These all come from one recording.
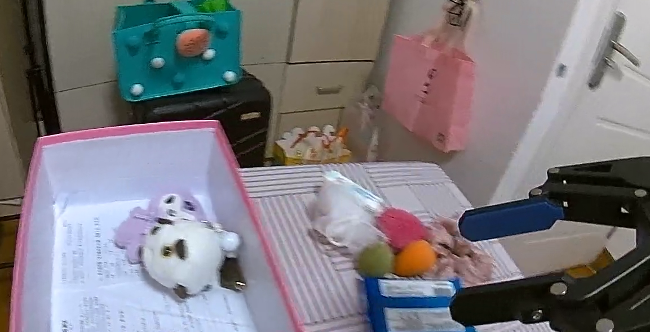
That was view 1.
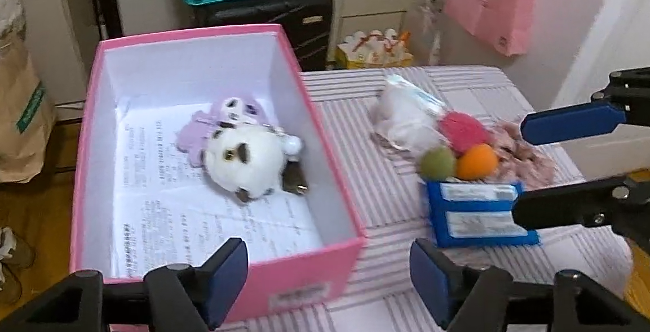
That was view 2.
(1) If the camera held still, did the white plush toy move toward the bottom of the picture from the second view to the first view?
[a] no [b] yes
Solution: b
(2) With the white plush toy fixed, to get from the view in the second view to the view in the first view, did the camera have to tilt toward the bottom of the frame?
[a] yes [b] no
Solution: b
